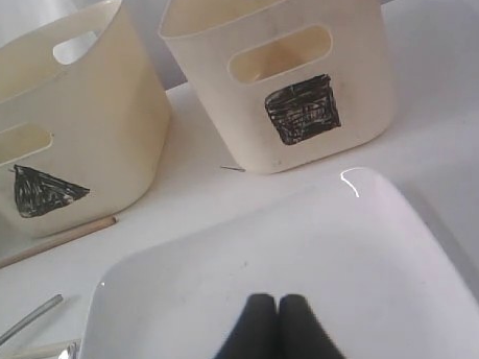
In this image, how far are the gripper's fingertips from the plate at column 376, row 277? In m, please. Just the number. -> 0.225
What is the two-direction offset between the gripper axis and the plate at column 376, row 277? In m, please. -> right 0.069; down 0.094
